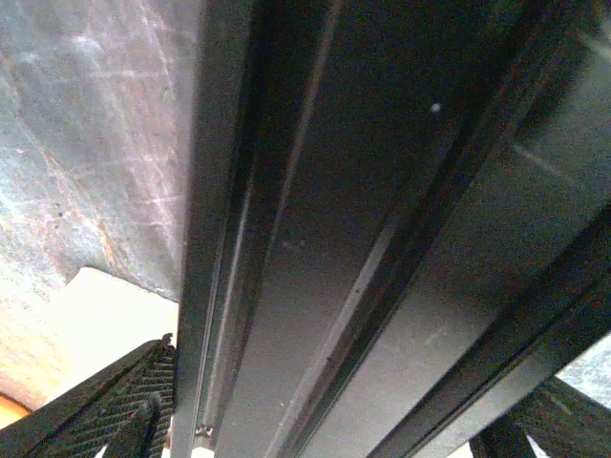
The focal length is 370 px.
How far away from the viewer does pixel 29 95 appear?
7.9 cm

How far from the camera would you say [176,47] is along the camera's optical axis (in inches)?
2.48

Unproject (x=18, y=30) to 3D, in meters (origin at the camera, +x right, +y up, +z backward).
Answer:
(-0.053, 0.037, -0.069)

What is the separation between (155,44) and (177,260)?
6.0cm

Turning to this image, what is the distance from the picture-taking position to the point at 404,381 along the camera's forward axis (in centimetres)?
6.7

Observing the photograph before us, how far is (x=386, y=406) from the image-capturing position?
0.074m

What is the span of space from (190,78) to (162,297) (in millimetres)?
78

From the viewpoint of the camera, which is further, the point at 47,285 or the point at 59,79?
the point at 47,285

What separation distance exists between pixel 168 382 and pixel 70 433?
1.39 inches

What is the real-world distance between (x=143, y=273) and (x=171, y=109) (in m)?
0.062

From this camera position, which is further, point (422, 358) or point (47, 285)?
point (47, 285)

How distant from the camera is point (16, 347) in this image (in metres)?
0.203

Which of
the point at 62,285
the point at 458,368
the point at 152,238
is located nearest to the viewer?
the point at 458,368

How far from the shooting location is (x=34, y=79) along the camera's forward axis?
0.075 m

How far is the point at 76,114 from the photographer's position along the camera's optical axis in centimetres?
7.9

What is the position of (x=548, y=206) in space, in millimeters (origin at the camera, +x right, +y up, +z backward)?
(28, 2, -41)

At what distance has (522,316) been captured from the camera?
5.0cm
